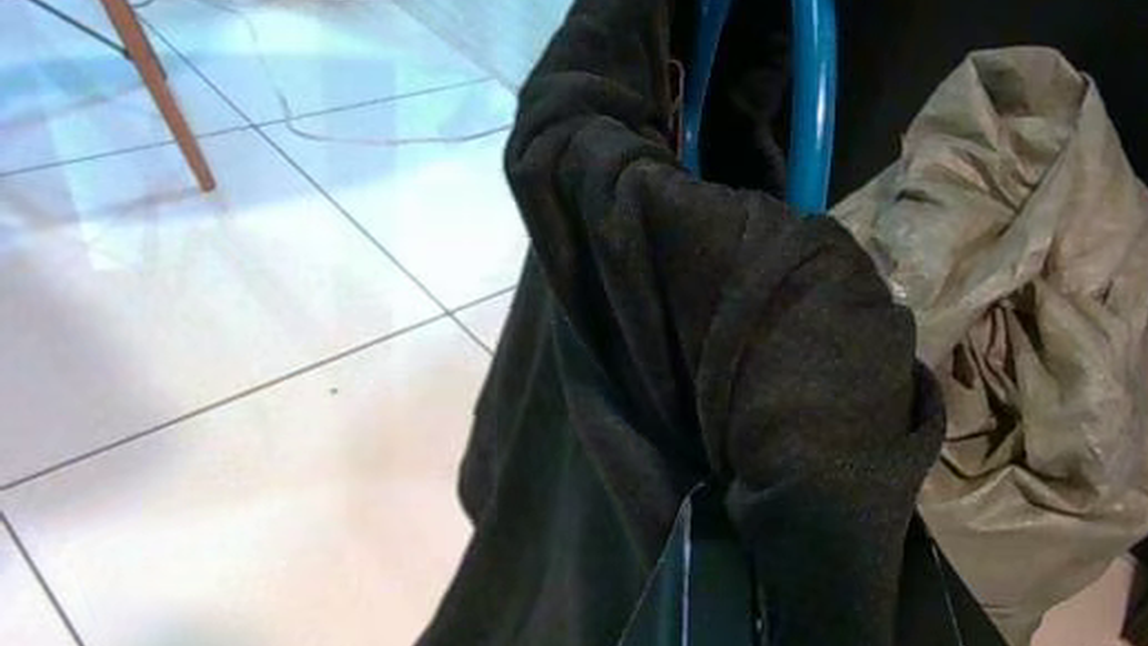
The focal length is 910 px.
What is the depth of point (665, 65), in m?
0.156
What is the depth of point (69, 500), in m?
0.895
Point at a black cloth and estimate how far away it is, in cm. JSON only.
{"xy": [698, 336], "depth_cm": 9.1}
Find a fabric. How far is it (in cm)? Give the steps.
Position in the image: (1013, 229)
Edges: (956, 73), (1102, 569)
Size in the image = sqrt((1102 - 956)**2 + (569 - 73)**2) = 517 px
Physical size ~ 50.3 cm
Distance = focal length * physical size / size in the image = 910 * 50.3 / 517 = 88.5 cm
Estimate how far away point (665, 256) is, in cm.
9.4
